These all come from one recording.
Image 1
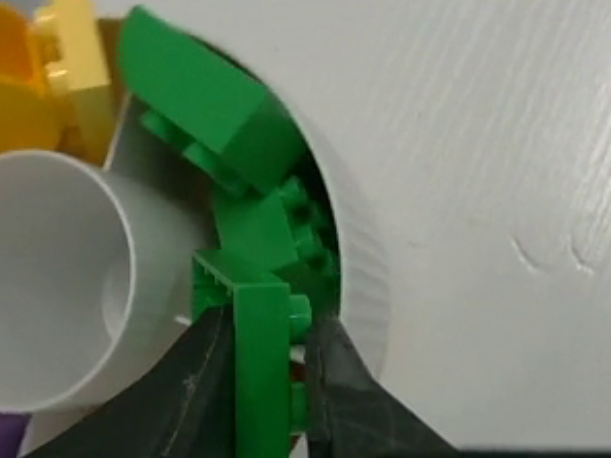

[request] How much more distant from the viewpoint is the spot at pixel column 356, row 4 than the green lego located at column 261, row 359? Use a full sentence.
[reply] The distance from the camera to the spot at pixel column 356, row 4 exceeds that to the green lego located at column 261, row 359 by 0.167 m.
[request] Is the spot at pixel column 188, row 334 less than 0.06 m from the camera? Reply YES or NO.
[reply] NO.
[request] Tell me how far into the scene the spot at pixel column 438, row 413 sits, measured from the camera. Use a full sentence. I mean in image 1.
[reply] The spot at pixel column 438, row 413 sits 0.273 m from the camera.
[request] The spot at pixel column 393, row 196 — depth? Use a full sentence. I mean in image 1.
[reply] The z-distance from the camera to the spot at pixel column 393, row 196 is 0.286 m.
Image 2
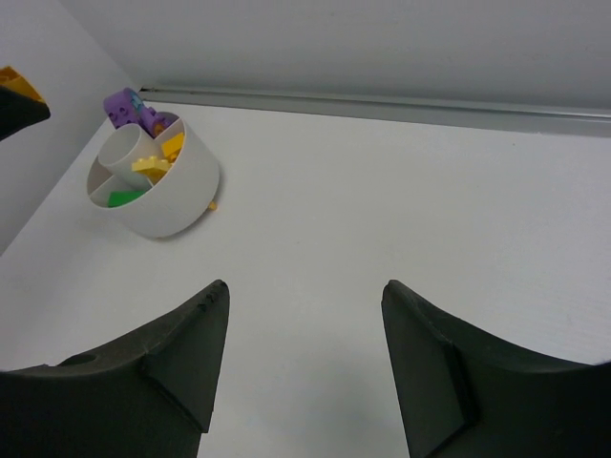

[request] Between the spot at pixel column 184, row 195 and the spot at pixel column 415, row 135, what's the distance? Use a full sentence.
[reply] distance from the spot at pixel column 184, row 195 to the spot at pixel column 415, row 135 is roughly 0.279 m
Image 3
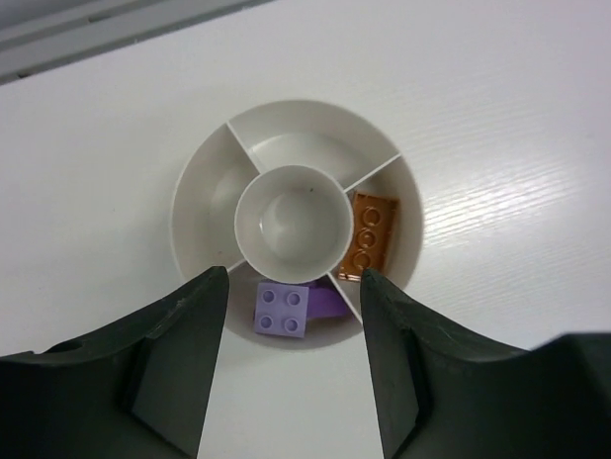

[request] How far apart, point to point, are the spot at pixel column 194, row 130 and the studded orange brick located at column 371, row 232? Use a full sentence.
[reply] The real-world distance between the spot at pixel column 194, row 130 and the studded orange brick located at column 371, row 232 is approximately 0.166 m.
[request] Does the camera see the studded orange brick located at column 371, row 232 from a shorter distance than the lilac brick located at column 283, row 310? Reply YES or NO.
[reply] NO.
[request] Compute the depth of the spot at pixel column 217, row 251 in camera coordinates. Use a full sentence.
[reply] The spot at pixel column 217, row 251 is at a depth of 0.294 m.
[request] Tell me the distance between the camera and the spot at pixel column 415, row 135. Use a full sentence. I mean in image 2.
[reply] The range from the camera to the spot at pixel column 415, row 135 is 0.436 m.
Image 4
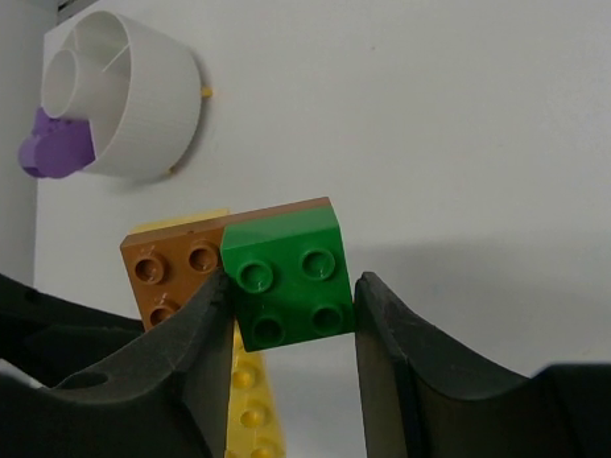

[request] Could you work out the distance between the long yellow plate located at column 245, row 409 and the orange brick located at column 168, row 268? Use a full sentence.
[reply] The straight-line distance between the long yellow plate located at column 245, row 409 and the orange brick located at column 168, row 268 is 0.059 m.
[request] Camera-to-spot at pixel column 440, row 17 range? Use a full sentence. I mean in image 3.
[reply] The spot at pixel column 440, row 17 is at a depth of 0.311 m.
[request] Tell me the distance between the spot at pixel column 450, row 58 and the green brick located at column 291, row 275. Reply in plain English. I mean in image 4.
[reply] Straight-line distance, the spot at pixel column 450, row 58 to the green brick located at column 291, row 275: 0.266 m.
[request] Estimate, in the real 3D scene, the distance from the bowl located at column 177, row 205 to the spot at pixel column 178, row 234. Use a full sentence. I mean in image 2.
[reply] The distance of the bowl located at column 177, row 205 from the spot at pixel column 178, row 234 is about 0.065 m.
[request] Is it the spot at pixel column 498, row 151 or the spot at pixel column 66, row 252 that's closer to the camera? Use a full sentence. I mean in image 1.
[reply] Between the spot at pixel column 498, row 151 and the spot at pixel column 66, row 252, the lens is nearest to the spot at pixel column 66, row 252.
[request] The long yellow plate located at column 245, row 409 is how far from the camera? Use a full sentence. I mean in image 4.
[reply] From where the picture was taken, the long yellow plate located at column 245, row 409 is about 0.177 m away.
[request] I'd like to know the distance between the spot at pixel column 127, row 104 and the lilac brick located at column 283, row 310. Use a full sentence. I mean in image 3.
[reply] The distance of the spot at pixel column 127, row 104 from the lilac brick located at column 283, row 310 is about 0.219 m.
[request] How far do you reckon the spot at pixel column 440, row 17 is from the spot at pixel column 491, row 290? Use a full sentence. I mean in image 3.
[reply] Between the spot at pixel column 440, row 17 and the spot at pixel column 491, row 290, the distance is 0.224 m.
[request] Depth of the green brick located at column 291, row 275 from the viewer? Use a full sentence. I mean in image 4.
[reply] The distance from the camera to the green brick located at column 291, row 275 is 0.136 m.
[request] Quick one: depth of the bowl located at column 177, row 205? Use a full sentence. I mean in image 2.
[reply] The z-distance from the camera to the bowl located at column 177, row 205 is 0.446 m.
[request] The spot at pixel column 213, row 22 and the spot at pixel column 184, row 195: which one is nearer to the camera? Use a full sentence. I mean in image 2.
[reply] Between the spot at pixel column 213, row 22 and the spot at pixel column 184, row 195, the one more in the foreground is the spot at pixel column 184, row 195.
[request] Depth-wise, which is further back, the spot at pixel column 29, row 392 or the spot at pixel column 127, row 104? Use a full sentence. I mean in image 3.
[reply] Given the spot at pixel column 29, row 392 and the spot at pixel column 127, row 104, the farther one from the lens is the spot at pixel column 127, row 104.
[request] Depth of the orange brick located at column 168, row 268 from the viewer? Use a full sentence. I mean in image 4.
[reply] From the lens, the orange brick located at column 168, row 268 is about 0.152 m away.
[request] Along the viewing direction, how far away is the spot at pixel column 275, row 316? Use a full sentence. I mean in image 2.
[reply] From the lens, the spot at pixel column 275, row 316 is about 0.388 m away.
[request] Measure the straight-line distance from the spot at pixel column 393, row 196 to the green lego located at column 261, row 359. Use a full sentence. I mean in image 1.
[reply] The real-world distance between the spot at pixel column 393, row 196 and the green lego located at column 261, row 359 is approximately 0.162 m.
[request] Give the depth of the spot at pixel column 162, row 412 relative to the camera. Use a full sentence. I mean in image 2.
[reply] The distance from the camera to the spot at pixel column 162, row 412 comes out to 0.082 m.
